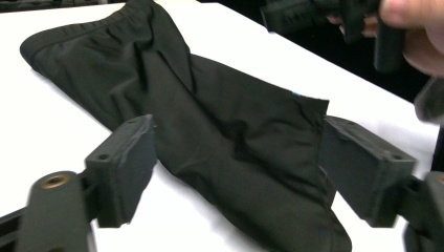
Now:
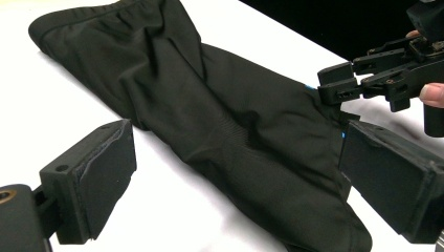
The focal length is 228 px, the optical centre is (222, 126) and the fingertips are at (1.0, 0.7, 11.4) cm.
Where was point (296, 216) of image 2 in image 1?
[279, 224]
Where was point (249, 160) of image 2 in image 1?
[235, 171]
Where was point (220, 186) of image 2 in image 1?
[208, 198]
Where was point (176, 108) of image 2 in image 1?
[165, 122]
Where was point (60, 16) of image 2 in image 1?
[50, 34]
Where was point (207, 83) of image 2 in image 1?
[196, 95]
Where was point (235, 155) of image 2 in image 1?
[221, 168]
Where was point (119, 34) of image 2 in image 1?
[109, 49]
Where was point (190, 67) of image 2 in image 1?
[178, 81]
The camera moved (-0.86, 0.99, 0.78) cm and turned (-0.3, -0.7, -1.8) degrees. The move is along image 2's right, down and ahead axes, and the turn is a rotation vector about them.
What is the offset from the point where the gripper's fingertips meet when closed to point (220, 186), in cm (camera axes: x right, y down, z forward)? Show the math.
In image 1: (208, 198)
Lens distortion: small
Without the rotation = (208, 198) rotated by (0.3, 0.7, 1.8) degrees = (209, 196)
Disparity in x = 209 - 220 = -11 px
Pixels from centre = 209 - 222 = -13 px
Depth = (focal length · move right - pixels from centre · move ahead) / disparity = (228 · (-0.86) - (-13) · 0.78) / (-11) = (-196.08 - (-10.14)) / (-11) = -185.94 / (-11) = 16.9 cm
Right of the camera = (x - centre x) · depth / focal length = (220 - 222) · 16.9 / 228 = -0.1 cm
Down from the camera = (y - centre y) · depth / focal length = (186 - 126) · 16.9 / 228 = 4.4 cm
From the fingertips = (right, down, depth) - fingertips = (-0.1, 4.4, 16.9) - (1.0, 0.7, 11.4) = (-1.1, 3.7, 5.5) cm
If I closed now, would that point be between the fingertips? no
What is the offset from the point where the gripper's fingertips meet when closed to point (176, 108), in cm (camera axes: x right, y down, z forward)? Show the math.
In image 1: (165, 122)
Lens distortion: small
Without the rotation = (165, 122) rotated by (0.3, 0.7, 1.8) degrees = (168, 119)
Disparity in y = 119 - 108 = 11 px
Pixels from centre = 119 - 126 = -7 px
Depth = (focal length · move down - pixels from centre · move ahead) / disparity = (228 · 0.99 - (-7) · 0.78) / 11 = (225.72 - (-5.46)) / 11 = 231.18 / 11 = 21.0 cm
Right of the camera = (x - centre x) · depth / focal length = (176 - 222) · 21.0 / 228 = -4.2 cm
Down from the camera = (y - centre y) · depth / focal length = (108 - 126) · 21.0 / 228 = -1.7 cm
From the fingertips = (right, down, depth) - fingertips = (-4.2, -1.7, 21.0) - (1.0, 0.7, 11.4) = (-5.2, -2.4, 9.6) cm
If I closed now, would that point be between the fingertips? no
